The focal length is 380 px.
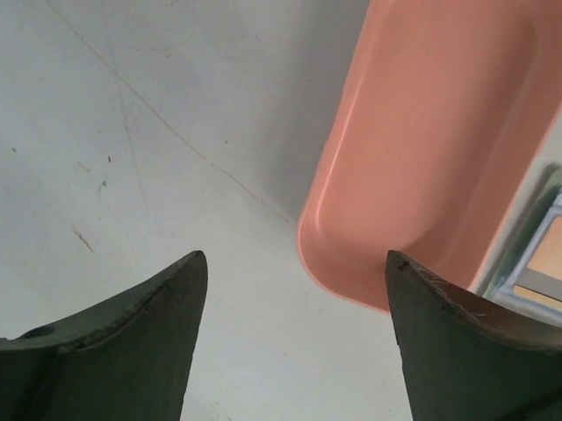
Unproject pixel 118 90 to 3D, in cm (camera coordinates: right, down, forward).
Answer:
(-10.6, -7.8, 25.1)

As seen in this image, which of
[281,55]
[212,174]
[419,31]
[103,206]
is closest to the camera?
[419,31]

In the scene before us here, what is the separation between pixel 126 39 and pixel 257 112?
9.5 cm

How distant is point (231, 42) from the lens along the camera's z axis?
22.9 centimetres

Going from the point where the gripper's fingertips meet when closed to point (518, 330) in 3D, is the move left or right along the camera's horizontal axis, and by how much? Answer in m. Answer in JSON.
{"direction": "right", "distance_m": 0.039}

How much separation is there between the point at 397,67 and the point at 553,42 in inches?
3.02

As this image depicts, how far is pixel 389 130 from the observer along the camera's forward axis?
22.2 centimetres

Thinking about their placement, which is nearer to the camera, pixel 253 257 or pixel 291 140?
pixel 291 140

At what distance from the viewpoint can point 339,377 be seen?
27.9 cm

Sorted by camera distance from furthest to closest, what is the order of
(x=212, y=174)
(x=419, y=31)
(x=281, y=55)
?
(x=212, y=174), (x=281, y=55), (x=419, y=31)

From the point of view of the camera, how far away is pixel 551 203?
0.689ft

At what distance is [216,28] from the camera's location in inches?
8.99

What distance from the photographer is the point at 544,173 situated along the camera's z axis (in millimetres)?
215

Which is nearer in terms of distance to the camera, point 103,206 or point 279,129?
point 279,129

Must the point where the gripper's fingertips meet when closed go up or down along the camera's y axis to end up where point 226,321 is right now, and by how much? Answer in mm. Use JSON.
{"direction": "down", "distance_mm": 65}

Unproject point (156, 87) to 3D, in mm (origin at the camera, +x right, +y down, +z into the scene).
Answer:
(-79, -79, 245)

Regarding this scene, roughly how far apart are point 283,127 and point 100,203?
0.14 metres

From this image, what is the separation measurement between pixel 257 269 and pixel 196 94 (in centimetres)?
12.4

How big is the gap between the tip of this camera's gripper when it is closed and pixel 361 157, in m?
0.10

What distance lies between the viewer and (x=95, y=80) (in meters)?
0.25

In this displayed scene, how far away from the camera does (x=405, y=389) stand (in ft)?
0.89

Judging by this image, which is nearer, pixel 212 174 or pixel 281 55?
pixel 281 55

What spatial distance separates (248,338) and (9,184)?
211mm

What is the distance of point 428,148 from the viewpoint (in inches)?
8.69

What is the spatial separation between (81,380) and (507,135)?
0.719 feet

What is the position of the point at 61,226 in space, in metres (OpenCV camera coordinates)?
(-0.163, 0.012, 0.288)

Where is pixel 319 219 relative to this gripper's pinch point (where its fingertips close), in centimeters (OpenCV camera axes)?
(1.9, -1.2, 9.2)
